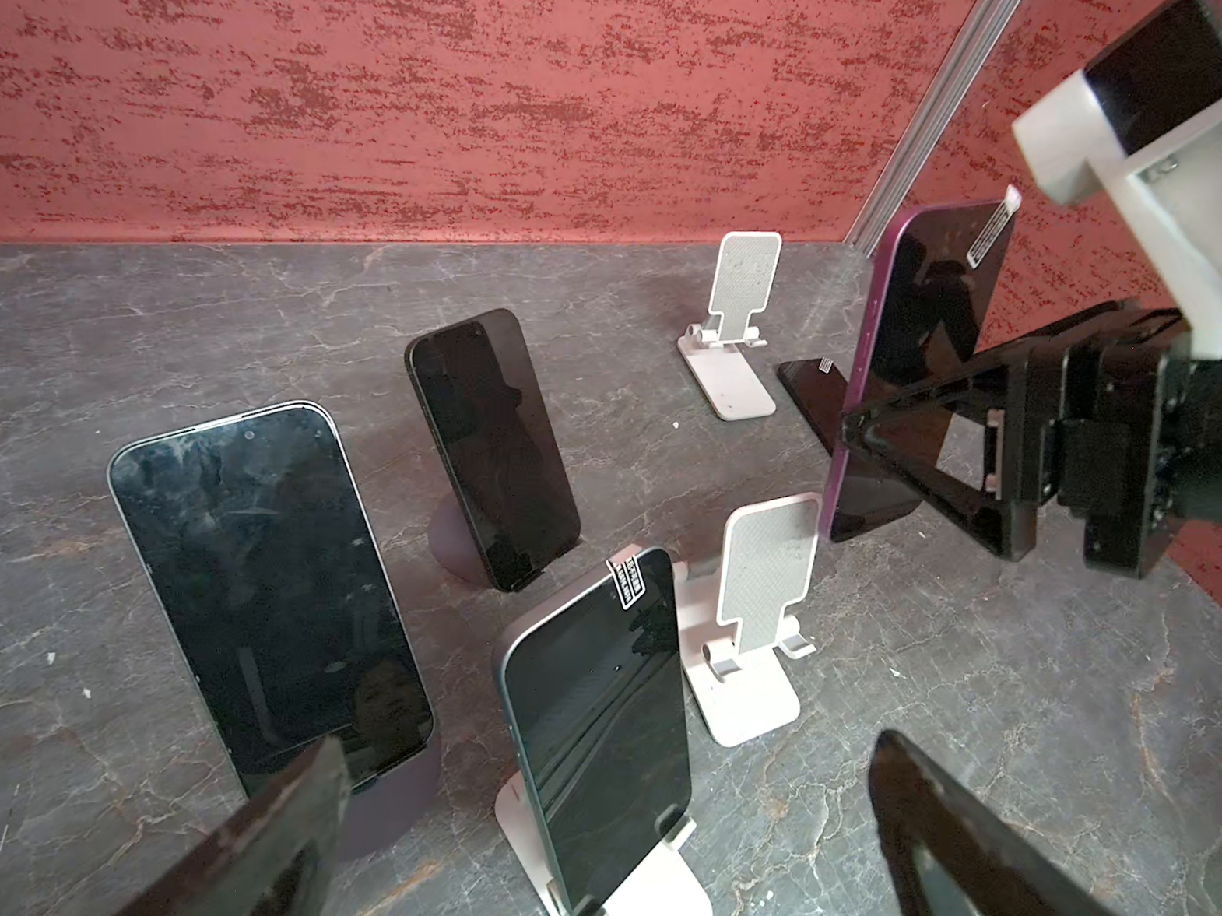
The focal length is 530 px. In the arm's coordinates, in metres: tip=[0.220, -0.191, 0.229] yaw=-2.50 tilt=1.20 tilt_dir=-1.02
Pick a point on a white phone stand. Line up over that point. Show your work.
White phone stand: pixel (735, 620)
Going straight down, the gripper lands at: (507, 890)
Offset right in the picture ≈ 0.111 m
Offset up in the picture ≈ 0.110 m
Picture right, in the arm's axes = (cos(yaw), sin(yaw)) = (cos(-2.50), sin(-2.50)) = (-0.801, -0.598)
Picture up, in the arm's axes = (-sin(yaw), cos(yaw)) = (0.598, -0.801)
Move = offset right × picture right + offset up × picture up = 0.111 × (-0.801, -0.598) + 0.110 × (0.598, -0.801) = (-0.023, -0.154) m
Target = tip + move = (0.220, -0.191) + (-0.023, -0.154) = (0.197, -0.345) m
Length of the move = √((-0.023)² + (-0.154)²) = 0.156 m
Already lined up (within 0.02 m)? 0.156 ≥ 0.02, so no
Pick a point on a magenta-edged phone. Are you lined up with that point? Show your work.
Magenta-edged phone: pixel (932, 289)
Going straight down, the gripper lands at: (507, 890)
Offset right in the picture ≈ 0.136 m
Offset up in the picture ≈ 0.165 m
Picture right, in the arm's axes = (cos(yaw), sin(yaw)) = (cos(-2.50), sin(-2.50)) = (-0.801, -0.598)
Picture up, in the arm's axes = (-sin(yaw), cos(yaw)) = (0.598, -0.801)
Move = offset right × picture right + offset up × picture up = 0.136 × (-0.801, -0.598) + 0.165 × (0.598, -0.801) = (-0.010, -0.213) m
Target = tip + move = (0.220, -0.191) + (-0.010, -0.213) = (0.210, -0.404) m
Length of the move = √((-0.010)² + (-0.213)²) = 0.213 m
Lined up (within 0.02 m)? 0.213 ≥ 0.02, so no
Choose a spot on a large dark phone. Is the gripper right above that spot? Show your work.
Large dark phone: pixel (237, 497)
Going straight down, the gripper lands at: (507, 890)
Offset right in the picture ≈ -0.120 m
Offset up in the picture ≈ 0.096 m
Picture right, in the arm's axes = (cos(yaw), sin(yaw)) = (cos(-2.50), sin(-2.50)) = (-0.801, -0.598)
Picture up, in the arm's axes = (-sin(yaw), cos(yaw)) = (0.598, -0.801)
Move = offset right × picture right + offset up × picture up = -0.120 × (-0.801, -0.598) + 0.096 × (0.598, -0.801) = (0.154, -0.005) m
Target = tip + move = (0.220, -0.191) + (0.154, -0.005) = (0.374, -0.196) m
Length of the move = √(0.154² + (-0.005)²) = 0.154 m
Lined up (within 0.02 m)? 0.154 ≥ 0.02, so no
